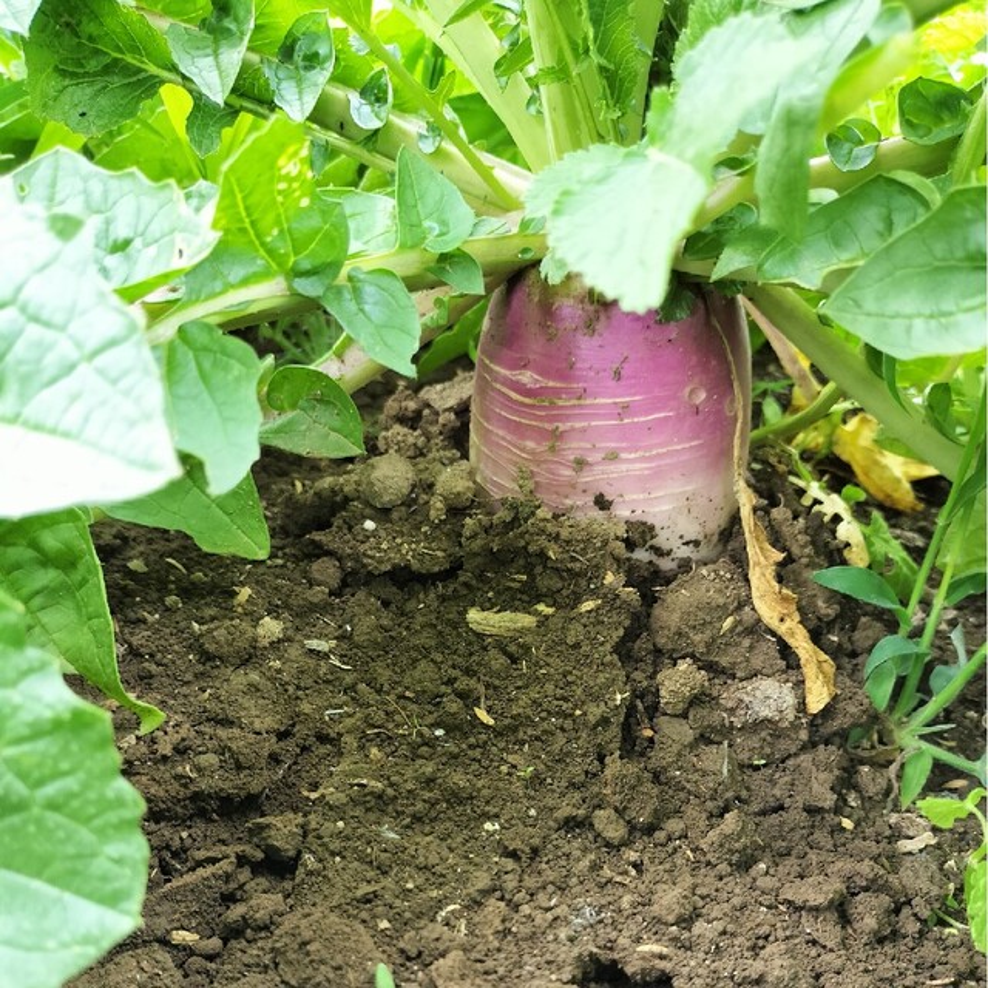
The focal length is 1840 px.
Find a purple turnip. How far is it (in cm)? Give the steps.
Position in the image: (613, 408)
Opposite edges: (480, 343), (730, 466)
Span in the image = sqrt((730 - 480)**2 + (466 - 343)**2) = 279 px
Actual span ~ 9.5 cm
Distance from the camera = focal length * actual span / span in the image = 1840 * 9.5 / 279 = 62.7 cm
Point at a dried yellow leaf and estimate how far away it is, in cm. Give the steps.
Position in the image: (879, 465)
Opposite edges: (839, 426), (920, 507)
Span in the image = sqrt((920 - 839)**2 + (507 - 426)**2) = 115 px
Actual span ~ 4.6 cm
Distance from the camera = focal length * actual span / span in the image = 1840 * 4.6 / 115 = 73.6 cm
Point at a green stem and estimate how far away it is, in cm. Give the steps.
Position in the image: (854, 375)
Opposite edges: (752, 286), (956, 471)
Span in the image = sqrt((956 - 752)**2 + (471 - 286)**2) = 275 px
Actual span ~ 9.1 cm
Distance from the camera = focal length * actual span / span in the image = 1840 * 9.1 / 275 = 60.9 cm
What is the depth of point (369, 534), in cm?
65.1
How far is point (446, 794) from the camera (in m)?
0.58
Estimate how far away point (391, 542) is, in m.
0.64
